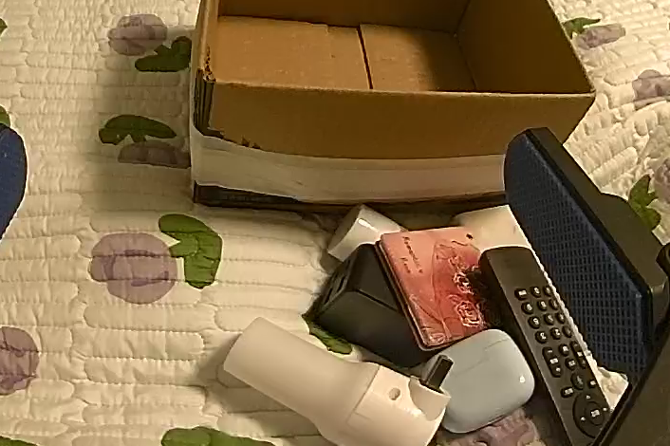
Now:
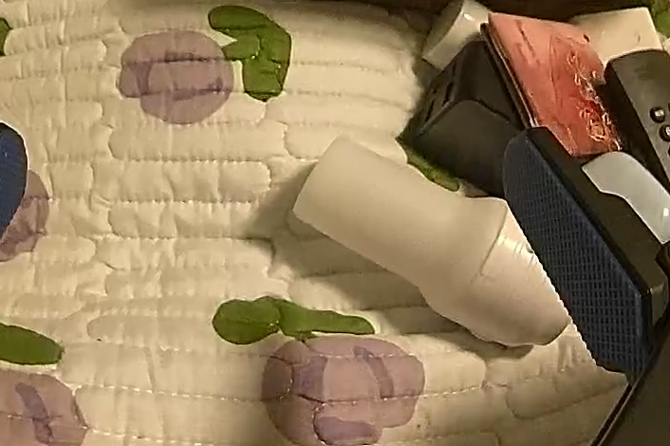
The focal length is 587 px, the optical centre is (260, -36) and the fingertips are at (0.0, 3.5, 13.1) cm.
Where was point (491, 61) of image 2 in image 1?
[380, 268]
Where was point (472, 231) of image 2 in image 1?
[350, 384]
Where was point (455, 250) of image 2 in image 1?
[337, 397]
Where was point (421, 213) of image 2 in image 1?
[315, 372]
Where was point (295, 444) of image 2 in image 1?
out of view
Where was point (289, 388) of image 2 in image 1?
out of view
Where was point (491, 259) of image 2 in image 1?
[362, 403]
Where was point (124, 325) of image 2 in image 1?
[99, 442]
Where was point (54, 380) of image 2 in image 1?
out of view
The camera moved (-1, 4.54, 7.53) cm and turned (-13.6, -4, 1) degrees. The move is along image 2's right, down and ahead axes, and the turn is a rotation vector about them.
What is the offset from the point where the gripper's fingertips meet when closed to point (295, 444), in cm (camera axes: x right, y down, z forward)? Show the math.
Match in image 1: out of view, so can't triangulate
Depth by eye ≈ 11.5 cm
Right of the camera ≈ 0.9 cm
Down from the camera ≈ 12.6 cm
From the fingertips = (right, down, depth) - fingertips = (0.9, 12.6, 11.5) - (0.0, 3.5, 13.1) = (0.9, 9.1, -1.6) cm
Would closing now pinch that exact spot? no
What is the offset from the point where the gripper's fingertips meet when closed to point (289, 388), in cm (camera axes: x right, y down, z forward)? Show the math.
Match in image 1: out of view, so can't triangulate
Depth by eye ≈ 12.9 cm
Right of the camera ≈ 0.8 cm
Down from the camera ≈ 11.6 cm
From the fingertips = (right, down, depth) - fingertips = (0.8, 11.6, 12.9) - (0.0, 3.5, 13.1) = (0.8, 8.1, -0.2) cm
Would closing now pinch that exact spot? no
